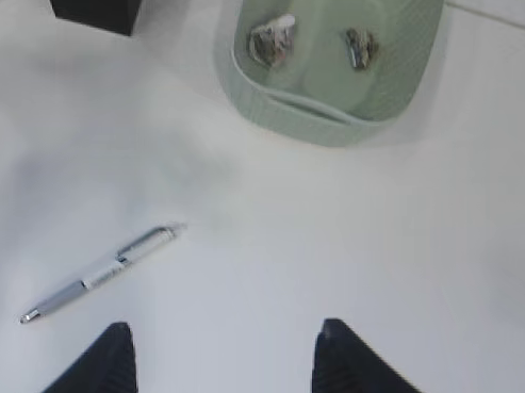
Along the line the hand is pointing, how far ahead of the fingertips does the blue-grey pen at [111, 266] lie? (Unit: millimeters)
277 mm from the fingertips.
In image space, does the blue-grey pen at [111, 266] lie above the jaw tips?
Yes.
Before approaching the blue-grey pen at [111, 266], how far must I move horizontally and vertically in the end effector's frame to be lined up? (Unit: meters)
Shift 0.086 m to the left and 0.133 m down.
